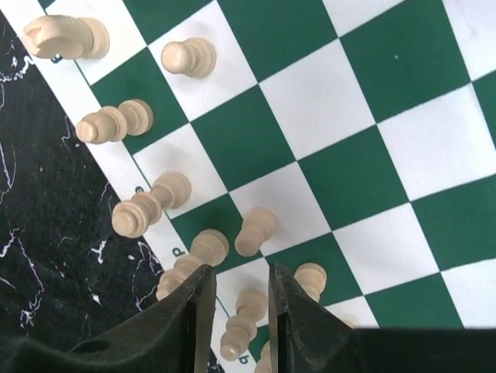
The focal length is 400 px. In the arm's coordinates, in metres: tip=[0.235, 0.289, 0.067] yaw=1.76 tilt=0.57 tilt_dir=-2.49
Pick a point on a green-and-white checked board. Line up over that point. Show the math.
Green-and-white checked board: pixel (388, 118)
Where the gripper would land: (258, 244)
Error right in the picture: about 0.049 m
Error up in the picture: about 0.053 m
Picture right, in the arm's axes = (cos(yaw), sin(yaw)) = (cos(1.76), sin(1.76)) = (-0.188, 0.982)
Picture up, in the arm's axes = (-sin(yaw), cos(yaw)) = (-0.982, -0.188)
Move = error right * picture right + error up * picture up = 0.049 * (-0.188, 0.982) + 0.053 * (-0.982, -0.188) = (-0.061, 0.038) m
Goal = tip + move = (0.235, 0.289) + (-0.061, 0.038) = (0.174, 0.327) m
Distance to move = sqrt((-0.061)^2 + 0.038^2) = 0.072 m
Lined up to begin with (within 0.02 m)? 0.072 >= 0.02, so no
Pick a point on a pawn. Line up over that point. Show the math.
Pawn: pixel (189, 55)
Where the gripper would land: (258, 244)
Error right in the picture: about -0.026 m
Error up in the picture: about 0.076 m
Picture right, in the arm's axes = (cos(yaw), sin(yaw)) = (cos(1.76), sin(1.76)) = (-0.188, 0.982)
Picture up, in the arm's axes = (-sin(yaw), cos(yaw)) = (-0.982, -0.188)
Move = error right * picture right + error up * picture up = -0.026 * (-0.188, 0.982) + 0.076 * (-0.982, -0.188) = (-0.070, -0.040) m
Goal = tip + move = (0.235, 0.289) + (-0.070, -0.040) = (0.165, 0.249) m
Distance to move = sqrt((-0.070)^2 + (-0.040)^2) = 0.081 m
Lined up to begin with (within 0.02 m)? 0.081 >= 0.02, so no
